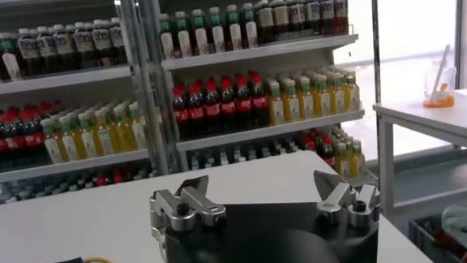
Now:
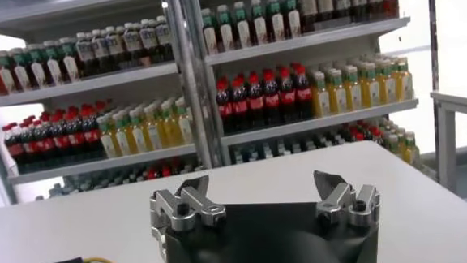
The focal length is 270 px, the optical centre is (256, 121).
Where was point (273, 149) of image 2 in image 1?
[229, 155]
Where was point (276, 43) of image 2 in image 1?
[233, 52]
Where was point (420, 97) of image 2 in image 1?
[365, 108]
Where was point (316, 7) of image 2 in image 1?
[273, 20]
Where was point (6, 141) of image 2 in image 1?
out of view
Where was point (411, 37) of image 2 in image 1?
[359, 53]
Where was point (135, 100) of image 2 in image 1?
[86, 102]
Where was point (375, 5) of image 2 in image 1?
[327, 21]
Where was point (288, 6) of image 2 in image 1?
[245, 16]
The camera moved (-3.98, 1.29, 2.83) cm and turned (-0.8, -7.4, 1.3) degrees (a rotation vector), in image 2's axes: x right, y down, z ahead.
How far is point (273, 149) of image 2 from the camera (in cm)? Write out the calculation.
Match in image 1: (229, 155)
Lens distortion: small
Without the rotation = (229, 155) rotated by (0.8, 7.4, -1.3) degrees = (265, 151)
Shift in x = 265 − 273 = -8 px, too small to triangulate
Depth by eye ≈ 137.0 cm
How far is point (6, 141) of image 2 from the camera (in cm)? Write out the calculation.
Match in image 1: out of view, so can't triangulate
Depth by eye ≈ 119.0 cm
